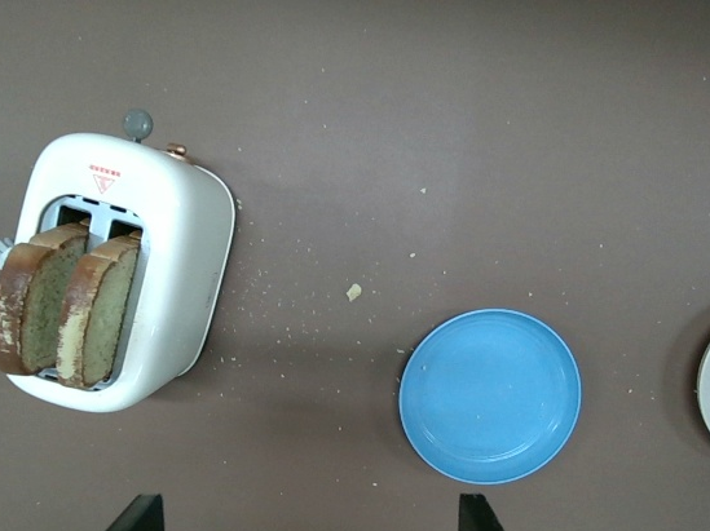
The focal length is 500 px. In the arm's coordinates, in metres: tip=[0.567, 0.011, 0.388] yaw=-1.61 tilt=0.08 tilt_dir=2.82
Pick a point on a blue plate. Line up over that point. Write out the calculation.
Blue plate: at (490, 386)
Where the gripper would land: (343, 314)
Error right in the image ≈ 0.163 m
Error up in the image ≈ -0.084 m
Image right, in the arm's axes = (cos(yaw), sin(yaw)) = (cos(-1.61), sin(-1.61)) = (-0.039, -0.999)
Image up, in the arm's axes = (-sin(yaw), cos(yaw)) = (0.999, -0.039)
Move = error right · image right + error up · image up = 0.163 · (-0.039, -0.999) + (-0.084) · (0.999, -0.039) = (-0.090, -0.160) m
Goal = tip + move = (0.567, 0.011) + (-0.090, -0.160) = (0.477, -0.149) m
Length of the move = √((-0.090)² + (-0.160)²) = 0.184 m
Lined up before moving (within 0.02 m)? 0.184 ≥ 0.02, so no
